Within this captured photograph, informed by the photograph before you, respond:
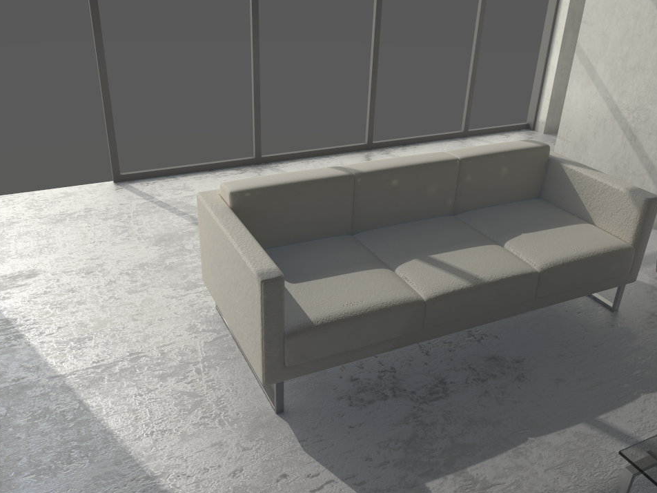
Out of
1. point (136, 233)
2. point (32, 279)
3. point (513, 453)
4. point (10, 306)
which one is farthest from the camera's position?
point (136, 233)

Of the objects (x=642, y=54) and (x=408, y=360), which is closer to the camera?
(x=408, y=360)

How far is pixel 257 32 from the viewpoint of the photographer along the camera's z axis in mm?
4170

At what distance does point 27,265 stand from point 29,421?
1210 mm

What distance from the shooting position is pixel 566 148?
437 cm

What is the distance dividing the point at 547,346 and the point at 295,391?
1.14 metres

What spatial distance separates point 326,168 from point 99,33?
6.49 feet

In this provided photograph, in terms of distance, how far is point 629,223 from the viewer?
2.79m

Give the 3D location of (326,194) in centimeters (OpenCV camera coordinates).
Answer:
(-1, -22, 264)

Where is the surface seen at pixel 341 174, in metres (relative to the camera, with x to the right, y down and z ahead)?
(0.06, -0.31, 2.66)

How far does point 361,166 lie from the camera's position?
2.76 metres

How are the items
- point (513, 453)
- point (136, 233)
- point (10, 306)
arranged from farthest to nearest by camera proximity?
point (136, 233), point (10, 306), point (513, 453)

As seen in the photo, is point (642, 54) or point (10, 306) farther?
point (642, 54)

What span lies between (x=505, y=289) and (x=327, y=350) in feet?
2.63

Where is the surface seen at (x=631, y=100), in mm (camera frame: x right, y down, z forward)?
(1889, -911, 3830)

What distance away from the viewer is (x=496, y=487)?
2.01 metres

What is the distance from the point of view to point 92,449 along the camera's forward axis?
2.09 meters

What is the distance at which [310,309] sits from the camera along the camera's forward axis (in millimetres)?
2212

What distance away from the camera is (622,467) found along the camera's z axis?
210cm

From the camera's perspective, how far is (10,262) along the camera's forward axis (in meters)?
3.18

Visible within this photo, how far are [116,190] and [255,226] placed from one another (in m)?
1.91

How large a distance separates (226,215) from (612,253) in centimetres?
169
